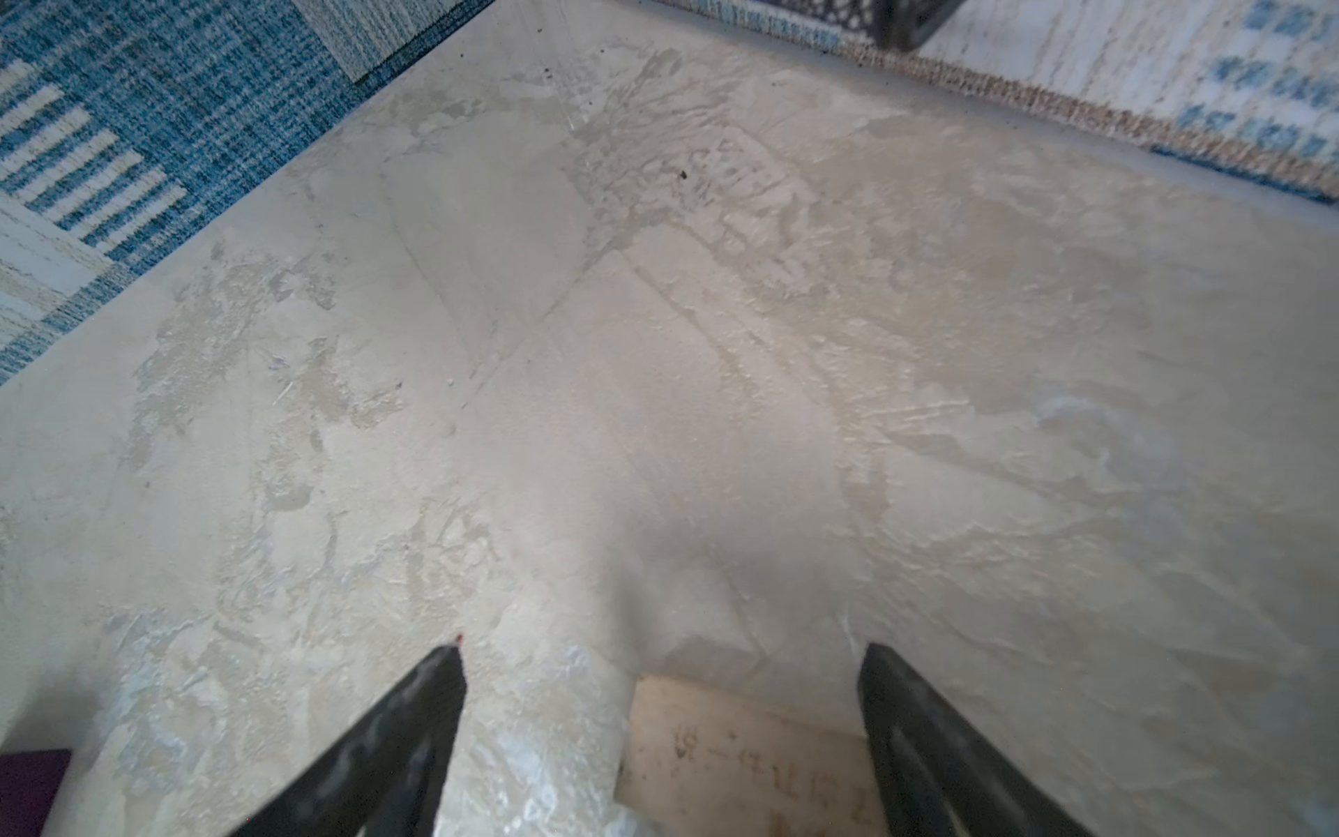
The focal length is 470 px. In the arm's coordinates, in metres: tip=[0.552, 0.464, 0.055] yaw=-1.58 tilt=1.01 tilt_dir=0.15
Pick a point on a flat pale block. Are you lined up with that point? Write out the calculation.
Flat pale block: at (747, 761)
Where the gripper would land if lowered straight down: (674, 683)
Error right in the image ≈ 0.015 m
Error up in the image ≈ -0.014 m
Image right, in the arm's axes = (cos(yaw), sin(yaw)) = (cos(-1.58), sin(-1.58)) = (-0.009, -1.000)
Image up, in the arm's axes = (-sin(yaw), cos(yaw)) = (1.000, -0.009)
Move = error right × image right + error up × image up = 0.015 × (-0.009, -1.000) + (-0.014) × (1.000, -0.009) = (-0.014, -0.015) m
Goal = tip + move = (0.552, 0.464) + (-0.014, -0.015) = (0.538, 0.449) m
Distance to move = √((-0.014)² + (-0.015)²) = 0.021 m
Lined up (within 0.02 m)? 0.021 ≥ 0.02, so no
